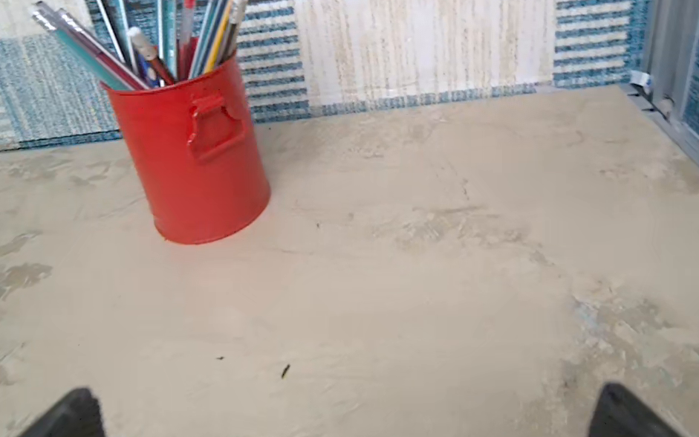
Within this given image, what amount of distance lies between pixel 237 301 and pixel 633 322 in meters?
0.235

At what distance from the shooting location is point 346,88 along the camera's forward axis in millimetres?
524

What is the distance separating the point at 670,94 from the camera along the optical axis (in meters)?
0.479

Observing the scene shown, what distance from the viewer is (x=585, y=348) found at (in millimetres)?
282

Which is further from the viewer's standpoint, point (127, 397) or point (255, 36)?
point (255, 36)

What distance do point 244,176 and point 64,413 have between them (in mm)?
287

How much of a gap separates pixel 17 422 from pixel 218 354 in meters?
0.108

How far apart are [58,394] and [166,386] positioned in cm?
6.2

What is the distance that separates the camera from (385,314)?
12.37 inches

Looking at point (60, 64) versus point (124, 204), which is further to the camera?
point (60, 64)

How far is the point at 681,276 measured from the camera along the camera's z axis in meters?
0.311

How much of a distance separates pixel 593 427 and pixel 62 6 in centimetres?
56.4

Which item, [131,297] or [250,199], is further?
[250,199]

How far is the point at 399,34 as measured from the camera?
1.608ft

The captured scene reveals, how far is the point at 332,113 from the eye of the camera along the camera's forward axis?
1.775ft

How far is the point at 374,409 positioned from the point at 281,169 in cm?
23.6

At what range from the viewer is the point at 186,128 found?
0.323 m

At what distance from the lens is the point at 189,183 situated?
1.136ft

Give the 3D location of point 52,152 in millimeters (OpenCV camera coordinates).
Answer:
(-323, -69, 535)

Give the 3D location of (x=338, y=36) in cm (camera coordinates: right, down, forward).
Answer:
(-1.2, -17.6, 49.3)

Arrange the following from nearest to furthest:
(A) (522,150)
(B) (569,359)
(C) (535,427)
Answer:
(C) (535,427)
(B) (569,359)
(A) (522,150)

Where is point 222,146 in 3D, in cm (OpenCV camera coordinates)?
(-8.8, -4.8, 34.0)

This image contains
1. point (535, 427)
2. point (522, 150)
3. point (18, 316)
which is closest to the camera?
point (535, 427)
